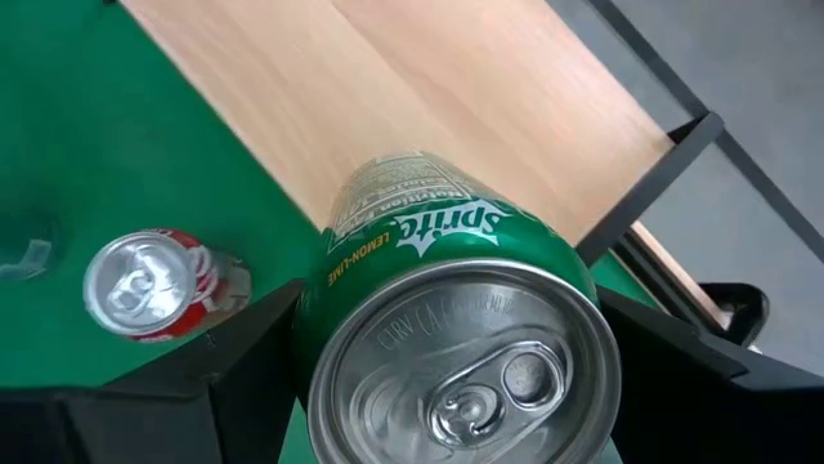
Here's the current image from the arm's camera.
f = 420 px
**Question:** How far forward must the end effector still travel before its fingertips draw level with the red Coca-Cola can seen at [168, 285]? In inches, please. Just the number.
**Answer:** 4.0

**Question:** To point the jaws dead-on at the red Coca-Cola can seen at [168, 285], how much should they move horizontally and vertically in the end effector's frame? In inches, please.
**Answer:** 5.5 left / 2.0 down

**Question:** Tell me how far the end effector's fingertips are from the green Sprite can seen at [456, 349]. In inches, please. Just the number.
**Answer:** 1.7

